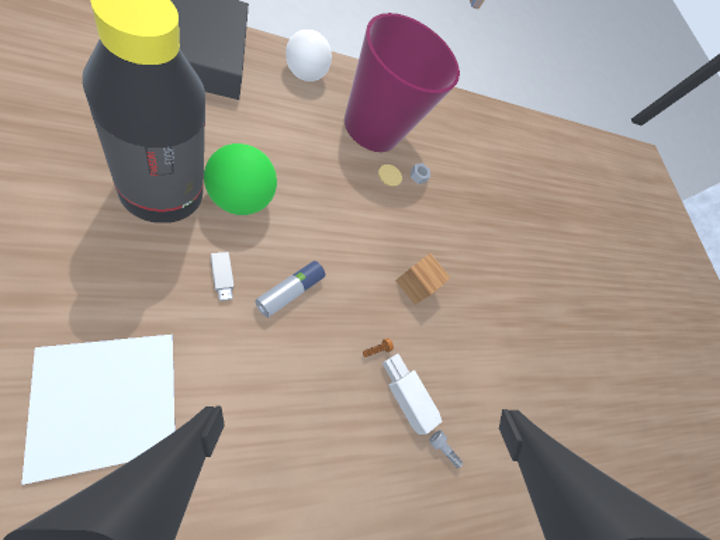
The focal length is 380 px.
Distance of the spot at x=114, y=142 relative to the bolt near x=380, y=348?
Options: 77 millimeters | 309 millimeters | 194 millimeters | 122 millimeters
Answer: 194 millimeters
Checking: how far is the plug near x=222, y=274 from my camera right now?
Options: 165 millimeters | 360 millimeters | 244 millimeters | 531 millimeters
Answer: 244 millimeters
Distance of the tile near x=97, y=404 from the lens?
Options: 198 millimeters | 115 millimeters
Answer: 198 millimeters
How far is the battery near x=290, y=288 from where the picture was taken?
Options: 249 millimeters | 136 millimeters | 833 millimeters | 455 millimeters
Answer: 249 millimeters
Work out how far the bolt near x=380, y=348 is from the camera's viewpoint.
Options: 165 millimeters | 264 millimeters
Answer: 264 millimeters
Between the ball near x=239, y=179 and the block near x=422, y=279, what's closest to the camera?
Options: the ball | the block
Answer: the ball
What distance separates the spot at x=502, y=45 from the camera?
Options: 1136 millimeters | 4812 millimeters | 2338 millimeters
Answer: 2338 millimeters
